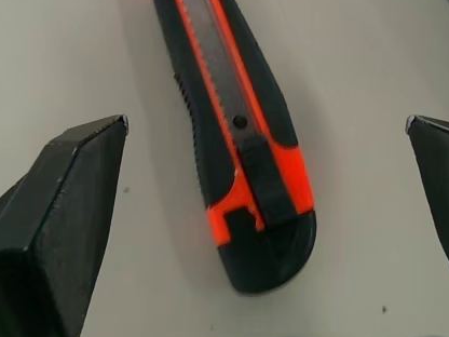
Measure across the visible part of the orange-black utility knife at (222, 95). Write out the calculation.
Actual size ≈ 3.4 cm
Edges: (187, 104), (275, 82)
Size in pixels = √((275 - 187)² + (104 - 82)²) = 91 px
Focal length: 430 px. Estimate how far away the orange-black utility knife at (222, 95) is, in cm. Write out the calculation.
Distance = focal length × actual size / size in pixels = 430 × 3.4 / 91 = 16.1 cm
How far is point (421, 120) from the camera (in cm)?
9.8
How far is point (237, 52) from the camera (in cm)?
16.1
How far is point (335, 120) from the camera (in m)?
0.172
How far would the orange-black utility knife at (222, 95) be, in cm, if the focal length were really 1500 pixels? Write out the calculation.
Distance = focal length × actual size / size in pixels = 1500 × 3.4 / 91 = 56.0 cm
